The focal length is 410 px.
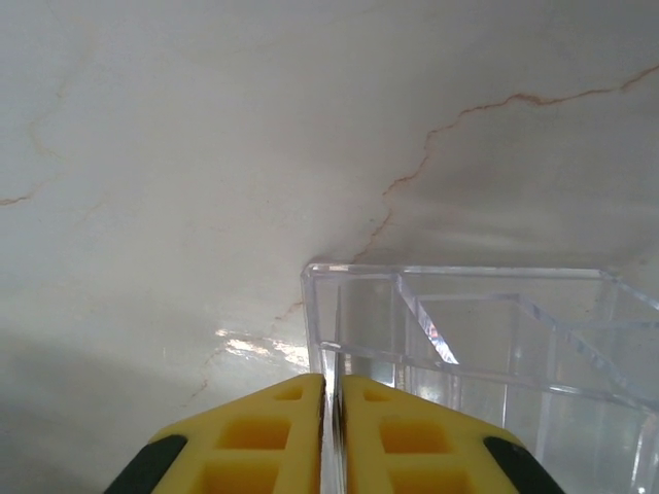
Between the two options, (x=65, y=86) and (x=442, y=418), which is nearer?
(x=442, y=418)

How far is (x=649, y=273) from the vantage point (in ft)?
0.374

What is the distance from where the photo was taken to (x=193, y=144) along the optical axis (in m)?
0.138

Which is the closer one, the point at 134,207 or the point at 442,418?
the point at 442,418

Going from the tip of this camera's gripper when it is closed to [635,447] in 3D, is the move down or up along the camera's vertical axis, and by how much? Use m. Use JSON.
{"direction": "down", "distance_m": 0.032}

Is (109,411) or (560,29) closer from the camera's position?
(560,29)

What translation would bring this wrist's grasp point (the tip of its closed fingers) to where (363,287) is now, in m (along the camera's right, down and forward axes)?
(0.011, -0.020, 0.044)

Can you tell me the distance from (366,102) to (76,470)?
0.811 ft

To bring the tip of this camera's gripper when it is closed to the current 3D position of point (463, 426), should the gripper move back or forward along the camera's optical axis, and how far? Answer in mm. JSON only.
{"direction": "back", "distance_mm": 27}

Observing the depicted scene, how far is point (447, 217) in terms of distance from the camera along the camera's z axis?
0.124 metres

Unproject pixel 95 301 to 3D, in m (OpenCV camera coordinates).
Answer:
(-0.101, 0.024, 0.175)

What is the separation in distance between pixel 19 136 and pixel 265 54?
10.9 centimetres

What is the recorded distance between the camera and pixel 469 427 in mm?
66

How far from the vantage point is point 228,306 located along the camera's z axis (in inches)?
6.17

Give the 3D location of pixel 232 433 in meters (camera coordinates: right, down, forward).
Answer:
(-0.016, 0.031, 0.067)

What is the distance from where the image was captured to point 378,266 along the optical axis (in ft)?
0.443

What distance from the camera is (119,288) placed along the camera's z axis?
0.553ft

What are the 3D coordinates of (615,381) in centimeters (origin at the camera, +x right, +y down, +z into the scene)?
(9.0, 4.2, 12.5)

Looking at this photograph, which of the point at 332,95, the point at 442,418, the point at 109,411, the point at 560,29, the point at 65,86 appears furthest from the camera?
the point at 109,411

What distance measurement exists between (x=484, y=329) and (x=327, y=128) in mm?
82

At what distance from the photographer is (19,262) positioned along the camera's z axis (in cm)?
18.0

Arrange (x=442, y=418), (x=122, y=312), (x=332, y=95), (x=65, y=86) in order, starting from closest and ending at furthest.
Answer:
(x=442, y=418), (x=332, y=95), (x=65, y=86), (x=122, y=312)

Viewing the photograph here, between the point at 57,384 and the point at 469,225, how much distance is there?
0.687 feet

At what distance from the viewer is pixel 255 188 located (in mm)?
138

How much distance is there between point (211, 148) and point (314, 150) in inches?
1.44

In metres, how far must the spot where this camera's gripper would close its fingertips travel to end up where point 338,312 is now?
0.051

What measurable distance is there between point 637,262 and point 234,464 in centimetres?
11.9
